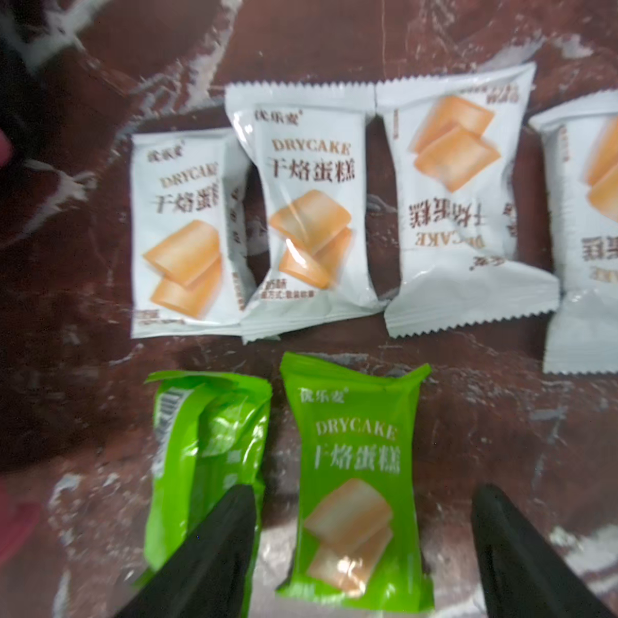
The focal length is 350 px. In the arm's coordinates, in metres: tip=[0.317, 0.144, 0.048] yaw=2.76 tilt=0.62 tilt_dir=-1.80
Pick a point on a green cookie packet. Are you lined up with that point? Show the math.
Green cookie packet: pixel (357, 554)
Where the gripper would land, going straight down: (368, 480)
Offset right in the image ≈ -0.004 m
Offset up in the image ≈ -0.021 m
Image right, in the arm's axes = (cos(yaw), sin(yaw)) = (cos(2.76), sin(2.76)) = (-0.928, 0.372)
Image up, in the arm's axes = (-sin(yaw), cos(yaw)) = (-0.372, -0.928)
Move = offset right * image right + offset up * image up = -0.004 * (-0.928, 0.372) + (-0.021) * (-0.372, -0.928) = (0.012, 0.018) m
Goal = tip + move = (0.317, 0.144) + (0.012, 0.018) = (0.329, 0.162) m
Distance to move = sqrt(0.012^2 + 0.018^2) = 0.022 m
Lined up (within 0.02 m)? 0.022 >= 0.02, so no
